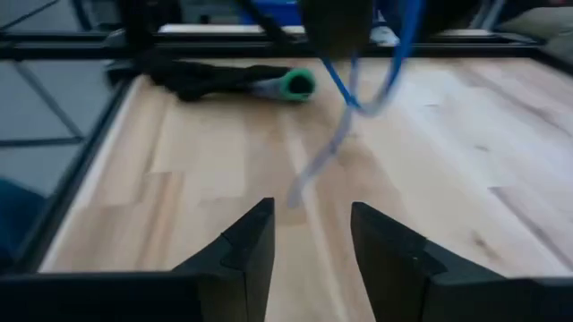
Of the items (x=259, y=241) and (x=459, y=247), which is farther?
(x=459, y=247)

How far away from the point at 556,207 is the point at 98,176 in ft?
1.339

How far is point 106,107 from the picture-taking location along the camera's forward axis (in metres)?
0.337

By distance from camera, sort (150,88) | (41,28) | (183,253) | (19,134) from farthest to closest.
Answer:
1. (41,28)
2. (19,134)
3. (150,88)
4. (183,253)

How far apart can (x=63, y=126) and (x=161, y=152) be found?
65.74 inches

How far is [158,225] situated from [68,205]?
3.08 inches

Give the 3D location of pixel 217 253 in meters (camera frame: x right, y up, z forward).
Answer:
(-0.016, -0.021, 0.065)

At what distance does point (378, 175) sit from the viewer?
0.903 ft

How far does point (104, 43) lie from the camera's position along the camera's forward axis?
1.435 feet

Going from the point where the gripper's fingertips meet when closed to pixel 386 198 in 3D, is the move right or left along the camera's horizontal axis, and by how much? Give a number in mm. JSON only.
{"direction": "right", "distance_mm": 76}

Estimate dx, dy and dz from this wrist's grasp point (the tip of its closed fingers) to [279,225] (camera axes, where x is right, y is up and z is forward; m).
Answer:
(-0.017, -0.031, 0.116)

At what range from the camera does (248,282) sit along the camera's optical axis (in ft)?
0.201

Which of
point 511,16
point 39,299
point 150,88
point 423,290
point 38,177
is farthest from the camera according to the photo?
point 511,16

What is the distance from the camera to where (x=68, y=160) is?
53.07 inches

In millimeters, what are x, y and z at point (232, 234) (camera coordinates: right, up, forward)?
(-14, -19, 75)

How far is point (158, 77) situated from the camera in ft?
1.235

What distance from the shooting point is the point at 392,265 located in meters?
0.073

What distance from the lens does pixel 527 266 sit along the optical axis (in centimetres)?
21.0

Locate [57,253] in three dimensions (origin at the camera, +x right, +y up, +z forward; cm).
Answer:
(-15.7, -6.3, 19.6)

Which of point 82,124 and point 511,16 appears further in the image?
point 511,16

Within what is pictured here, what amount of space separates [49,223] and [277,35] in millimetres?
390

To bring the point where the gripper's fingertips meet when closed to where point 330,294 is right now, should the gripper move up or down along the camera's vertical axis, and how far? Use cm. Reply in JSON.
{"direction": "down", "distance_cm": 6.7}

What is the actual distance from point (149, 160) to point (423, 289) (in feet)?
0.876

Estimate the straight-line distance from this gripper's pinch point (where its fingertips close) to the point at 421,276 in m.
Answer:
0.052

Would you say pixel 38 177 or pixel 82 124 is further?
pixel 82 124

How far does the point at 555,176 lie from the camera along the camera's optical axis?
29.0 centimetres

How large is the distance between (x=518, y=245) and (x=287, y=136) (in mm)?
223
